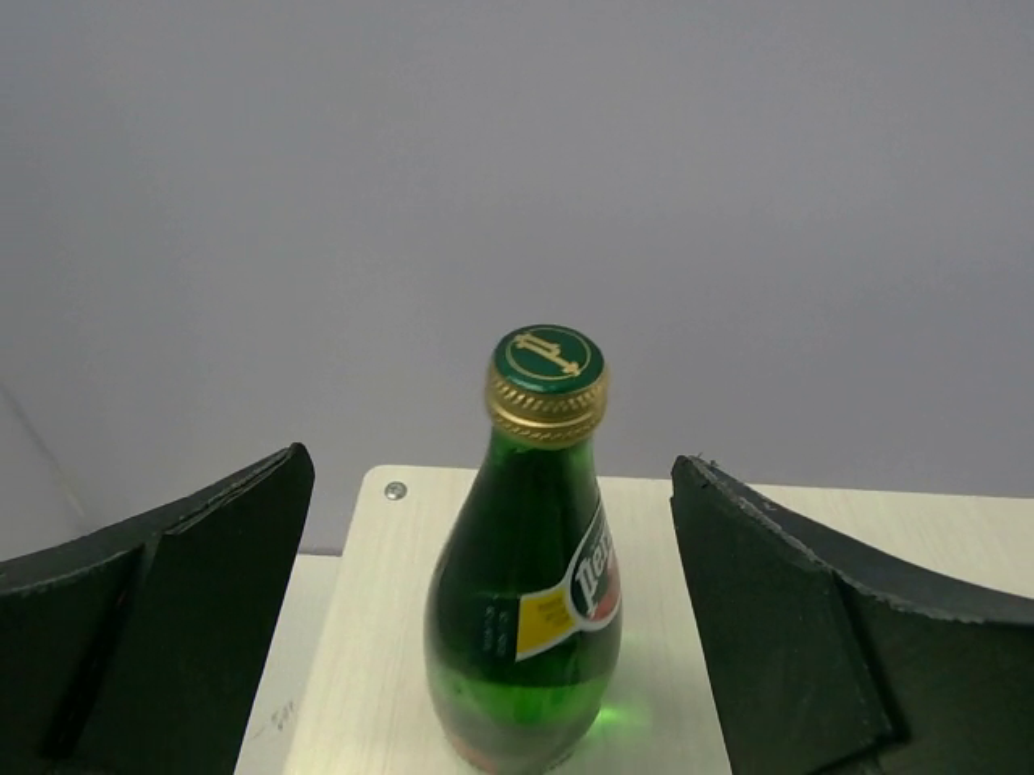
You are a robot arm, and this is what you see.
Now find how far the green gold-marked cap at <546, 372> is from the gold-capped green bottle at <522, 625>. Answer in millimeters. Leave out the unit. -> 76
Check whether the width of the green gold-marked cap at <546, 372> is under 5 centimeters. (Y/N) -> Y
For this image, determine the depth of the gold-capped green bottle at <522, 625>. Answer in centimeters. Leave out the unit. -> 17.2
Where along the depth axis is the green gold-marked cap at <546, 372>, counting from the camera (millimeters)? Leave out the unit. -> 138
